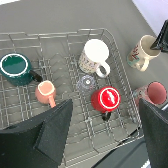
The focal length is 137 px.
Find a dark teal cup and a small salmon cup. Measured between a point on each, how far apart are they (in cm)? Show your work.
Dark teal cup: at (14, 67), depth ≈ 39.7 cm
Small salmon cup: at (45, 91), depth ≈ 40.3 cm
Offset across the image ≈ 11.4 cm
Depth offset = 40.3 - 39.7 = 0.6 cm
Straight-line distance = sqrt(offset across the image^2 + depth offset^2) = sqrt(11.4^2 + 0.6^2) = 11.4 cm
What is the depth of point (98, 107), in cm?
47.2
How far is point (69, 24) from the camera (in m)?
0.597
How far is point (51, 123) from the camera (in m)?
0.093
